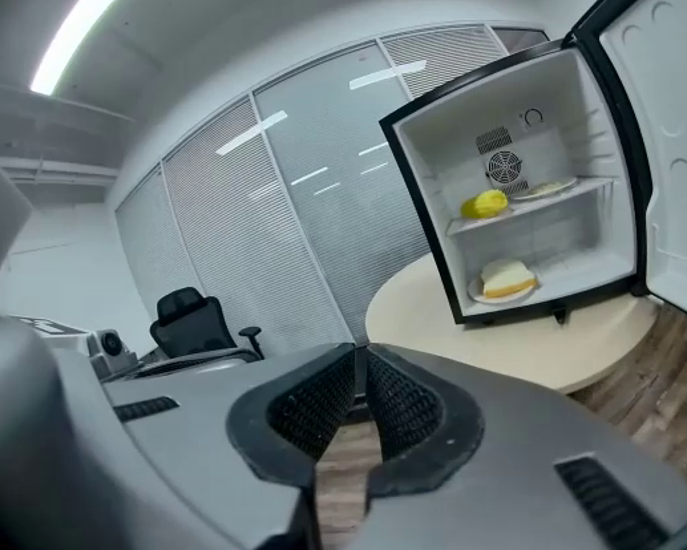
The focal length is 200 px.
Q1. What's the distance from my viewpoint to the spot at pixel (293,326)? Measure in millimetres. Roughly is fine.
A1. About 1617 mm

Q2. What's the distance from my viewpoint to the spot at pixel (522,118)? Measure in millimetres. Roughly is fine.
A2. About 279 mm

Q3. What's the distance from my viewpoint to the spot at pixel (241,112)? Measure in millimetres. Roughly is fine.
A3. About 1194 mm

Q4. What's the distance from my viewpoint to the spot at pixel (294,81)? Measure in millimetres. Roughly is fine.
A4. About 1097 mm

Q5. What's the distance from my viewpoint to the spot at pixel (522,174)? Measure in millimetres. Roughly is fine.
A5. About 339 mm

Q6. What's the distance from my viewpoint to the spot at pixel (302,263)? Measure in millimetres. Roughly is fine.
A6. About 1455 mm

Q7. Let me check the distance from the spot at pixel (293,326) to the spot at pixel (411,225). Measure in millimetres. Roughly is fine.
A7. About 1200 mm

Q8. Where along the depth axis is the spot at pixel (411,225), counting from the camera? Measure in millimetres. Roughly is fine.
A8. About 1300 mm

